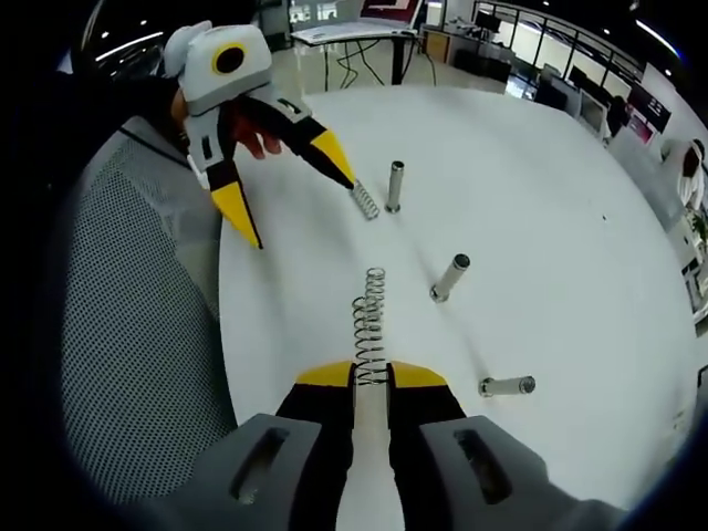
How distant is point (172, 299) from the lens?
0.163 meters

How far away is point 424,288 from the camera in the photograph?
19.8cm

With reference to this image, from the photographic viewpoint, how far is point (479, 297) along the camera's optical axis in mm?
193

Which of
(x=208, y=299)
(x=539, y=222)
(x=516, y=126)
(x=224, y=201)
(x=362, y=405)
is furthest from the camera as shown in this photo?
(x=516, y=126)

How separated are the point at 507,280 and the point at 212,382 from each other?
0.982 ft

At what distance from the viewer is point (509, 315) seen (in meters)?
0.182

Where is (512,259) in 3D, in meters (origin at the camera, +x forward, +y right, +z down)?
(0.212, 0.158, -0.003)

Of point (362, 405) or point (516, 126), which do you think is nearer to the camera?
point (362, 405)

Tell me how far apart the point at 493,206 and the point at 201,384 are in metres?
0.365

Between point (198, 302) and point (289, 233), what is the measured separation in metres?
0.122

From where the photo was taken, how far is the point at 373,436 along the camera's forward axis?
0.138 m

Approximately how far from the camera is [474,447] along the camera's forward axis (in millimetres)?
45

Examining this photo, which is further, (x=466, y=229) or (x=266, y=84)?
(x=466, y=229)

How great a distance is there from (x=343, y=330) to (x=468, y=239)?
153 millimetres

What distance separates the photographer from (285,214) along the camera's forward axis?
24.2 centimetres

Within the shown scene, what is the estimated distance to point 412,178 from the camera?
0.270 metres

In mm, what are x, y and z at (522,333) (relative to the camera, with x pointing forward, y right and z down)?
(173, 147, 66)

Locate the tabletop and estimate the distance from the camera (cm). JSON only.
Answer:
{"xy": [531, 221], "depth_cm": 24.0}
